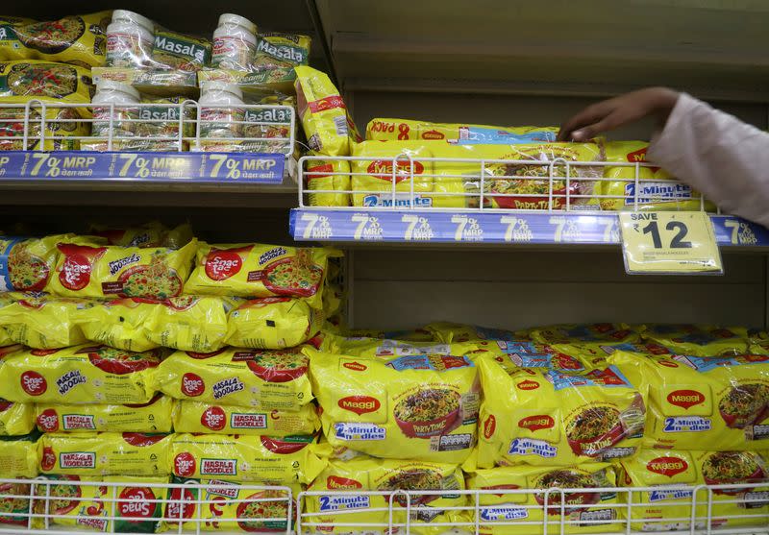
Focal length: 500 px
Find the distance between the price label holder at (x=669, y=243) and the camera. (Unit: millimeters) -> about 675 millimetres
Need to know how long the price label holder at (x=669, y=243) is before moving on. (Unit: millimeters) -> about 135 millimetres
